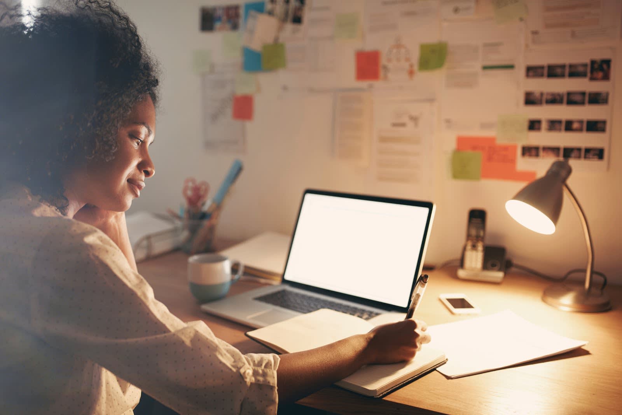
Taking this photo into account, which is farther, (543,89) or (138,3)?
(138,3)

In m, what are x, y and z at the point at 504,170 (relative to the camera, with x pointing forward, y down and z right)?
(1.35, -0.10, 0.53)

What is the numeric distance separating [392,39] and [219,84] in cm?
63

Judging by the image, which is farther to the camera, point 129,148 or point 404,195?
point 404,195

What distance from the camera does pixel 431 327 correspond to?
1001 millimetres

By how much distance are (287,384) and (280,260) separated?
0.70 metres

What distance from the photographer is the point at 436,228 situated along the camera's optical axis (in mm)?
1460

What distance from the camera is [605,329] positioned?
40.0 inches

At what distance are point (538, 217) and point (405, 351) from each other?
1.67 ft

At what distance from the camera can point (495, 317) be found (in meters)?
1.04

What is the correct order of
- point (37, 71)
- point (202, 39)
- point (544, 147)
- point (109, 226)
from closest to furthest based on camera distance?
point (37, 71)
point (109, 226)
point (544, 147)
point (202, 39)

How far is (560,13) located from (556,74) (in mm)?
150

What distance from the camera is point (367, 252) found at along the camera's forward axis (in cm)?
116

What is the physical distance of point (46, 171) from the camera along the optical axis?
0.73 m

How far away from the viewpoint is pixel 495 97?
134 centimetres

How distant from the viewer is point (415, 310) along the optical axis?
3.67 feet

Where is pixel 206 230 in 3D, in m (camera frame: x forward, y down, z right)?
(1.55, 0.07, -0.33)

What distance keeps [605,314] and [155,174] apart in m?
1.54

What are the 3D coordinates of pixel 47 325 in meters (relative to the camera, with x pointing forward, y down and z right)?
(0.61, 0.15, -0.33)

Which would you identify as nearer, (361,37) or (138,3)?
(361,37)

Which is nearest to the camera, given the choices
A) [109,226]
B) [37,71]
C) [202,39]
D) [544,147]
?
[37,71]

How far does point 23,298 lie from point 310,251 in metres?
0.73

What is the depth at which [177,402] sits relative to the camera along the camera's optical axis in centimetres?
62
